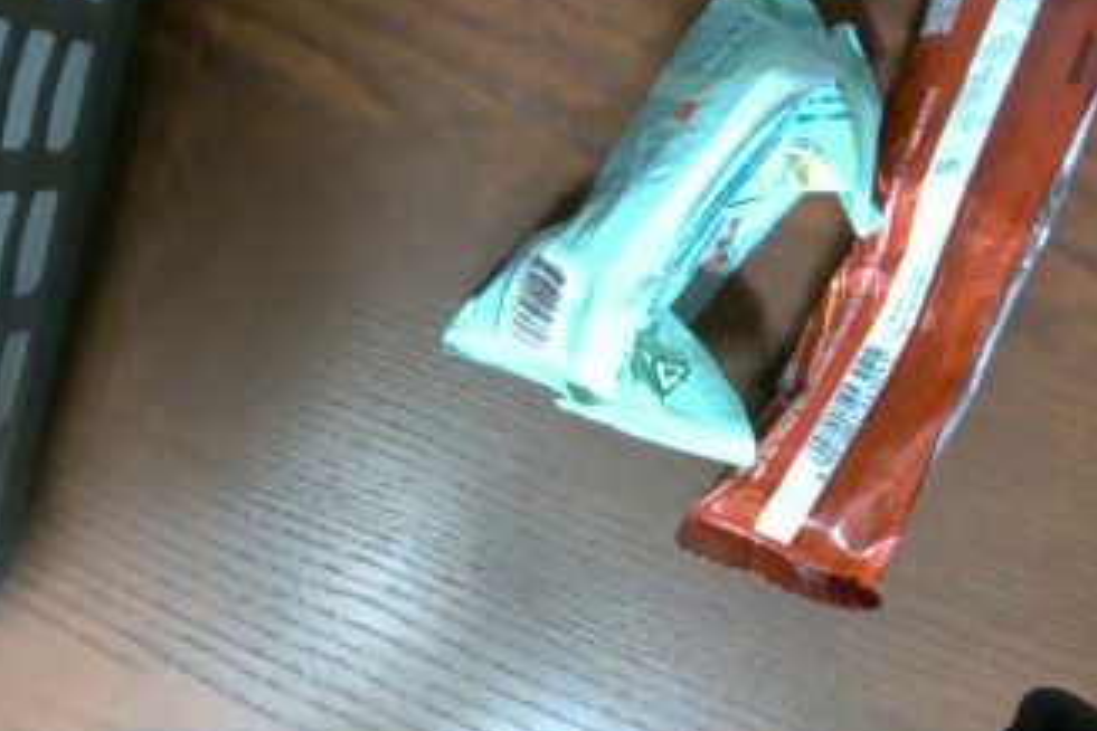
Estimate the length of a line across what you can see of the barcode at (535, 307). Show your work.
Physical size ≈ 2.3 cm
Opposite edges: (526, 348), (546, 260)
Size in the image = sqrt((546 - 526)^2 + (348 - 260)^2) = 90 px
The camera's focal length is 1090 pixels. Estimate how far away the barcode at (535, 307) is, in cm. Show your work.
Depth = focal length * physical size / size in the image = 1090 * 2.3 / 90 = 27.9 cm
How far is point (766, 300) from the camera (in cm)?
28.9
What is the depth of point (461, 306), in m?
0.302
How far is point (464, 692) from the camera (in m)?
0.318
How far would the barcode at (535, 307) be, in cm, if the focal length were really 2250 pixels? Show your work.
Depth = focal length * physical size / size in the image = 2250 * 2.3 / 90 = 57.5 cm
